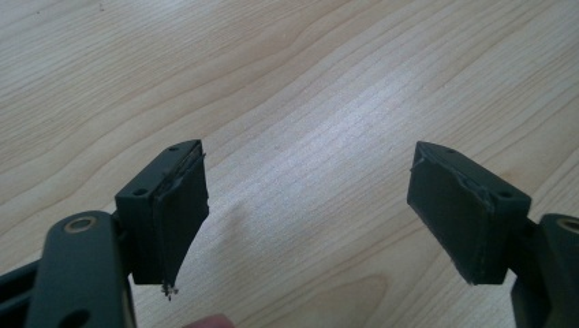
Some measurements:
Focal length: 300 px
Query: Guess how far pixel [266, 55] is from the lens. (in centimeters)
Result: 16.5 cm
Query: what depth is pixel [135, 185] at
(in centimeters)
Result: 7.3 cm
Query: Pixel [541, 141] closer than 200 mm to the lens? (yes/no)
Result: yes
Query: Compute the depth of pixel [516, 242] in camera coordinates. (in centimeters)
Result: 7.1 cm
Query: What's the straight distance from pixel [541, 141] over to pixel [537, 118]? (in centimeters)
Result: 1.3 cm
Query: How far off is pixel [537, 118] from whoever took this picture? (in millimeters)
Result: 153 mm
